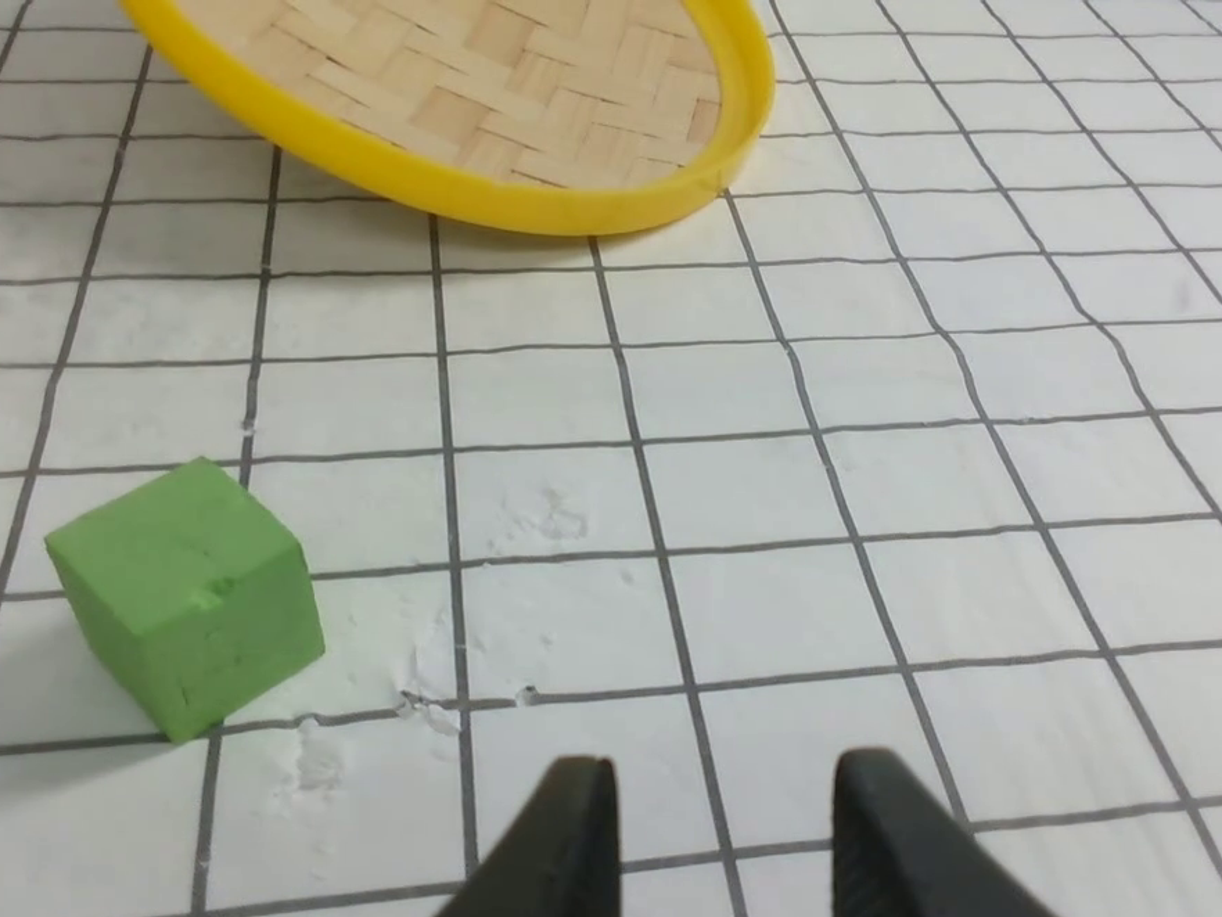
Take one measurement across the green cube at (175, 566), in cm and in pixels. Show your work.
Physical size ≈ 4.7 cm
Edges: (127, 492), (260, 695)
Apparent size = √((260 − 127)² + (695 − 492)²) = 243 px
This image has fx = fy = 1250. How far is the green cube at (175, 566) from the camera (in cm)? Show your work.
Distance = focal length × physical size / apparent size = 1250 × 4.7 / 243 = 24.2 cm
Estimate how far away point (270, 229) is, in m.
0.374
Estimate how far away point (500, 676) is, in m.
0.263
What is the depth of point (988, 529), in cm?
30.7
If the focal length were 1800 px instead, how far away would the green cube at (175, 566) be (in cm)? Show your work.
Distance = focal length × physical size / apparent size = 1800 × 4.7 / 243 = 34.8 cm
